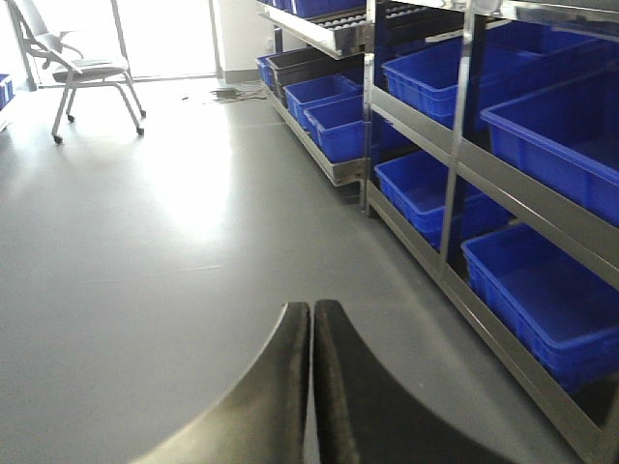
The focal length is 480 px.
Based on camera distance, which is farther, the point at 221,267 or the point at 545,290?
the point at 221,267

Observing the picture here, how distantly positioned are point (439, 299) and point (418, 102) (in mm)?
647

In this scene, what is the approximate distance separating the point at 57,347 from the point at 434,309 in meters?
1.17

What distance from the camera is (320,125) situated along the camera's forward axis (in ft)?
7.03

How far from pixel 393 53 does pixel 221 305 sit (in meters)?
1.17

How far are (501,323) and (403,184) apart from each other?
2.655ft

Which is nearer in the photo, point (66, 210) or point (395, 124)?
point (395, 124)

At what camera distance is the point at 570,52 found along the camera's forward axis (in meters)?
1.27

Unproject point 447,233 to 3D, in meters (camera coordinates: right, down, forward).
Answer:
(0.413, 0.052, 1.437)

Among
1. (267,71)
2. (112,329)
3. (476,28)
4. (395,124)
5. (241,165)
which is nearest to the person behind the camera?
(476,28)

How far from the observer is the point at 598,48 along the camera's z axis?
1265 millimetres

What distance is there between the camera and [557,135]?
3.904 feet

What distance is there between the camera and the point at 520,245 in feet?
4.52

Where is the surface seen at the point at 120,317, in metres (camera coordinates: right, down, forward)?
(-0.616, 0.333, 1.580)

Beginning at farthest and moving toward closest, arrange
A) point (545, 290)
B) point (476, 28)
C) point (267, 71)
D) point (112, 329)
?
1. point (267, 71)
2. point (112, 329)
3. point (545, 290)
4. point (476, 28)

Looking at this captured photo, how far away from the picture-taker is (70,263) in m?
1.88

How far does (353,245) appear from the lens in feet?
6.32

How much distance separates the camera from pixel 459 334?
4.769ft

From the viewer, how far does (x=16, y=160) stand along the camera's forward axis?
2.87m

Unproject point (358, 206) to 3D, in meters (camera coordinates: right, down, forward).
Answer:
(0.228, -0.045, 2.218)

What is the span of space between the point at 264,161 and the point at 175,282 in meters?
1.18

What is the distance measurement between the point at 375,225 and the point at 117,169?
5.089ft
